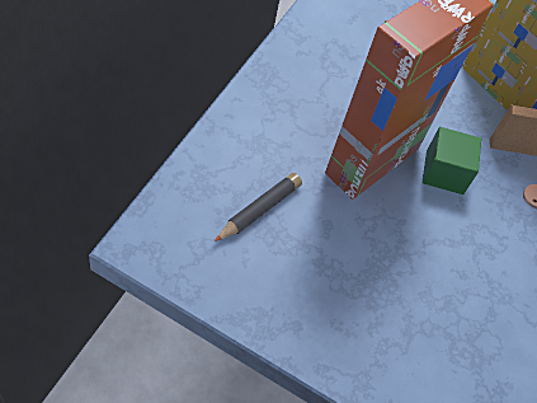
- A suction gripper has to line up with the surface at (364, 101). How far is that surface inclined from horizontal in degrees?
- about 90°
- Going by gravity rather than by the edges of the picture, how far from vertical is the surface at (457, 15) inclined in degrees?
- about 90°
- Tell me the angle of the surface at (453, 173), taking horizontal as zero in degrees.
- about 90°
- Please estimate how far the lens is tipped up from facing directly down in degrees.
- about 32°
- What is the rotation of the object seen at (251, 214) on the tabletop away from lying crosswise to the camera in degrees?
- about 44°
